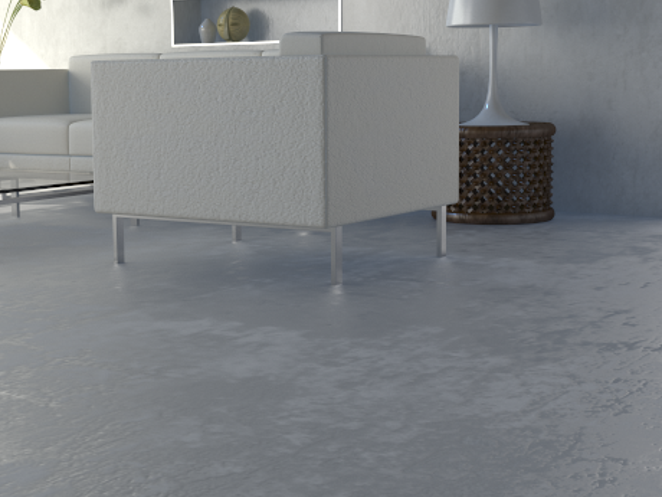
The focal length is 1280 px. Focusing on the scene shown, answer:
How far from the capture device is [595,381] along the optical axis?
2.30 metres

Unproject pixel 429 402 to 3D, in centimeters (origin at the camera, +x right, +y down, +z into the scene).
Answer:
(16, 26, 215)

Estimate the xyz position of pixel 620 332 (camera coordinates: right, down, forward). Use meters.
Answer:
(0.60, 0.17, 2.73)

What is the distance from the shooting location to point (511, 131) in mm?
4586

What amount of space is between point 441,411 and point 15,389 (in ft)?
2.45

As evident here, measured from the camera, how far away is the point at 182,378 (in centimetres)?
231

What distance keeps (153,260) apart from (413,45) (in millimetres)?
994

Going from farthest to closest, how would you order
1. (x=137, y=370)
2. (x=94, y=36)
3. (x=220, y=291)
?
(x=94, y=36) → (x=220, y=291) → (x=137, y=370)

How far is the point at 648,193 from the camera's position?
192 inches

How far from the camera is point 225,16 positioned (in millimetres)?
5883

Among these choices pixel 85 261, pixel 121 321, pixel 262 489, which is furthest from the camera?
pixel 85 261

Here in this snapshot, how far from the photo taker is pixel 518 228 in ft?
14.9

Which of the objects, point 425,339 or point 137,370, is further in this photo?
point 425,339

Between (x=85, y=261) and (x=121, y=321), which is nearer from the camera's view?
(x=121, y=321)

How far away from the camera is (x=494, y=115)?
4.75m

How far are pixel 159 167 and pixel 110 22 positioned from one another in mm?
2862

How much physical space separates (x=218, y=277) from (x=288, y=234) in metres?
0.96

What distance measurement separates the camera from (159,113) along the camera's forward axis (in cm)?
350

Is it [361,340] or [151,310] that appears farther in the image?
[151,310]

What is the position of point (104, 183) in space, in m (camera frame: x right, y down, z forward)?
(-0.65, -0.19, 3.63)

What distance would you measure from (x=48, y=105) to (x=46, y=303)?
305cm

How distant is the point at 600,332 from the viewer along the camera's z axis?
2734 millimetres

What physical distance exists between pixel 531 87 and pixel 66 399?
329 centimetres
